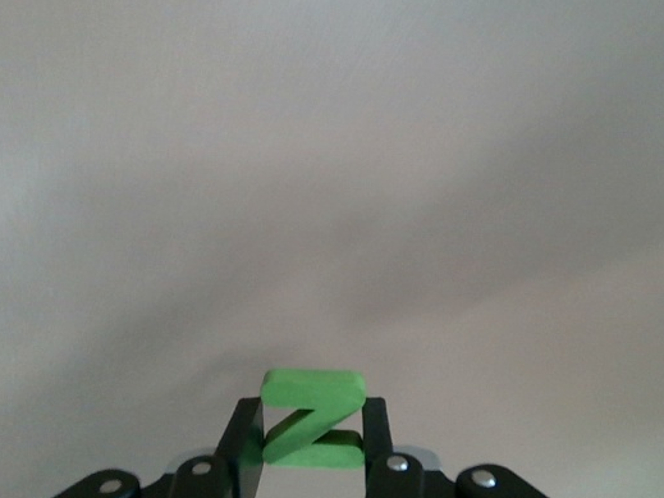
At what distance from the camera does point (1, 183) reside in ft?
0.619

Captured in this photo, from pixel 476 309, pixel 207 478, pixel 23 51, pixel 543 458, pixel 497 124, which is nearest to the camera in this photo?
pixel 207 478

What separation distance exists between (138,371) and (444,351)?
5.41 inches

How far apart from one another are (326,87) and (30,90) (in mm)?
109

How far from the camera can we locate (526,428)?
0.820ft

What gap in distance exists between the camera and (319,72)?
19.0 cm

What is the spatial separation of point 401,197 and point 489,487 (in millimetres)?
126

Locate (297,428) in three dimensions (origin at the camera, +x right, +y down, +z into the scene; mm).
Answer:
(-10, 54, 150)

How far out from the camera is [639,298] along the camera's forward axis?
0.236 meters

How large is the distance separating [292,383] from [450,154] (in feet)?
0.380

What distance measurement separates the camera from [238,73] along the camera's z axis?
18.7cm

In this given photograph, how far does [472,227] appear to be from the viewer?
0.215m

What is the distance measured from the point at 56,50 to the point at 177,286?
0.322 feet

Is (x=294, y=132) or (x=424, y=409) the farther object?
(x=424, y=409)

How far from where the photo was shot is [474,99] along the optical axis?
0.200m

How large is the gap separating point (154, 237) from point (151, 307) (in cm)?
3.1

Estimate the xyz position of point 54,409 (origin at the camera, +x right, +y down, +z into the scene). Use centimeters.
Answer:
(-12.1, 7.0, 21.7)

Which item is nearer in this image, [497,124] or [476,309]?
[497,124]

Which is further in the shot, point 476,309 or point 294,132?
point 476,309

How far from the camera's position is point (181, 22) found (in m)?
0.180

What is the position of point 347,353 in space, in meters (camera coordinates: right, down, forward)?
(0.007, 0.048, 0.226)

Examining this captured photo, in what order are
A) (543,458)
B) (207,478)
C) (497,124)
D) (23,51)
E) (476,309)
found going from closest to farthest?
(207,478) → (23,51) → (497,124) → (476,309) → (543,458)

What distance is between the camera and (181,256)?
0.204 meters
